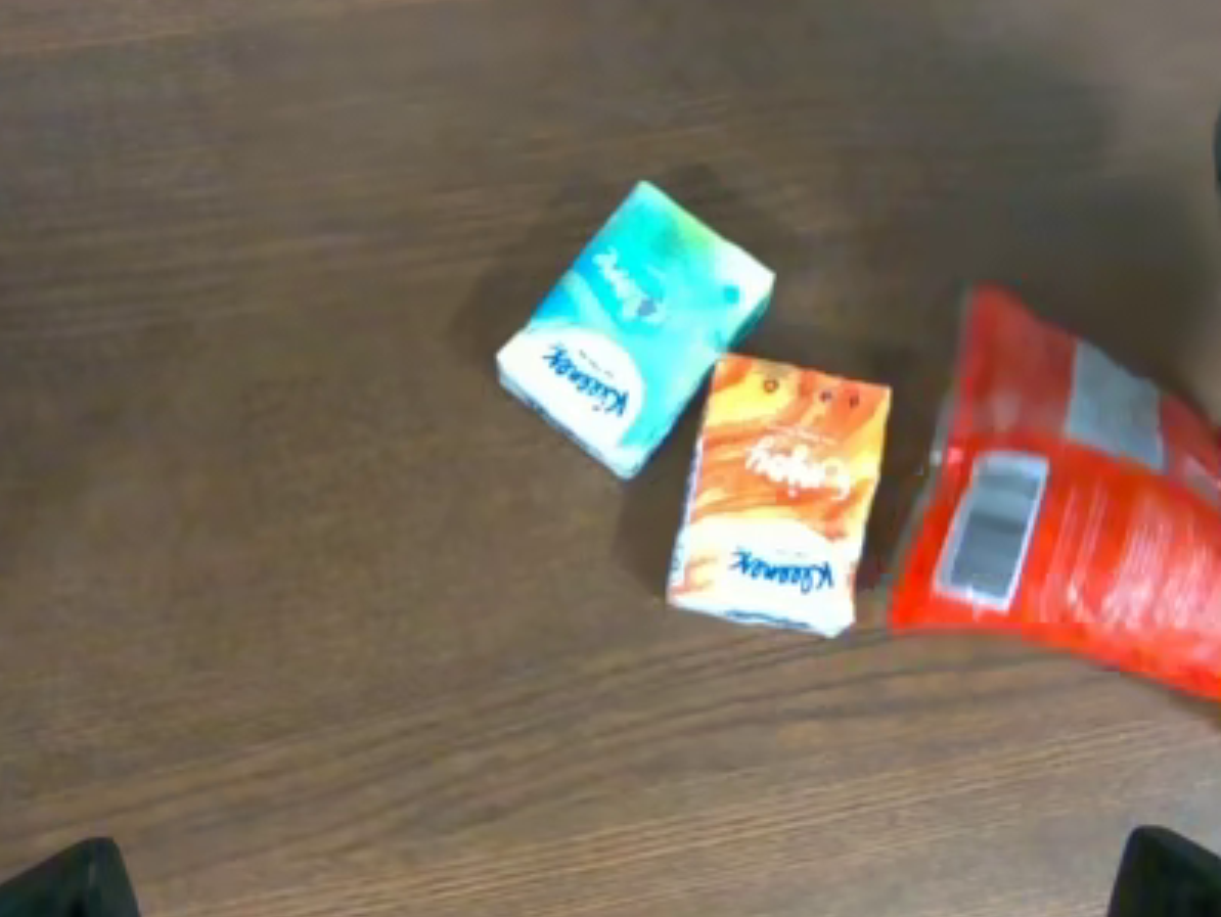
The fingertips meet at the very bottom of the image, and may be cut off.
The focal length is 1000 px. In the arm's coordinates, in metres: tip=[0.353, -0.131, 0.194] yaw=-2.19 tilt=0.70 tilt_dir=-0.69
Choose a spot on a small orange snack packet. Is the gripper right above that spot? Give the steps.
Small orange snack packet: pixel (796, 424)
Spot straight below the gripper: (580, 821)
Offset right in the picture ≈ 0.059 m
Offset up in the picture ≈ 0.113 m
Picture right, in the arm's axes = (cos(yaw), sin(yaw)) = (cos(-2.19), sin(-2.19)) = (-0.580, -0.814)
Picture up, in the arm's axes = (-sin(yaw), cos(yaw)) = (0.814, -0.580)
Move = offset right × picture right + offset up × picture up = 0.059 × (-0.580, -0.814) + 0.113 × (0.814, -0.580) = (0.058, -0.114) m
New position = tip + move = (0.353, -0.131) + (0.058, -0.114) = (0.411, -0.245) m
Length of the move = √(0.058² + (-0.114)²) = 0.128 m
Lined up (within 0.02 m)? 0.128 ≥ 0.02, so no
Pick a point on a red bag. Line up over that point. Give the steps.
Red bag: pixel (1096, 547)
Spot straight below the gripper: (580, 821)
Offset right in the picture ≈ 0.144 m
Offset up in the picture ≈ 0.078 m
Picture right, in the arm's axes = (cos(yaw), sin(yaw)) = (cos(-2.19), sin(-2.19)) = (-0.580, -0.814)
Picture up, in the arm's axes = (-sin(yaw), cos(yaw)) = (0.814, -0.580)
Move = offset right × picture right + offset up × picture up = 0.144 × (-0.580, -0.814) + 0.078 × (0.814, -0.580) = (-0.020, -0.162) m
New position = tip + move = (0.353, -0.131) + (-0.020, -0.162) = (0.333, -0.293) m
Length of the move = √((-0.020)² + (-0.162)²) = 0.163 m
Lined up before moving (within 0.02 m)? 0.163 ≥ 0.02, so no
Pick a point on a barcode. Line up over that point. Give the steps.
Barcode: pixel (986, 547)
Spot straight below the gripper: (580, 821)
Offset right in the picture ≈ 0.114 m
Offset up in the picture ≈ 0.078 m
Picture right, in the arm's axes = (cos(yaw), sin(yaw)) = (cos(-2.19), sin(-2.19)) = (-0.580, -0.814)
Picture up, in the arm's axes = (-sin(yaw), cos(yaw)) = (0.814, -0.580)
Move = offset right × picture right + offset up × picture up = 0.114 × (-0.580, -0.814) + 0.078 × (0.814, -0.580) = (-0.003, -0.138) m
New position = tip + move = (0.353, -0.131) + (-0.003, -0.138) = (0.350, -0.269) m
Length of the move = √((-0.003)² + (-0.138)²) = 0.138 m
Lined up before moving (within 0.02 m)? 0.138 ≥ 0.02, so no
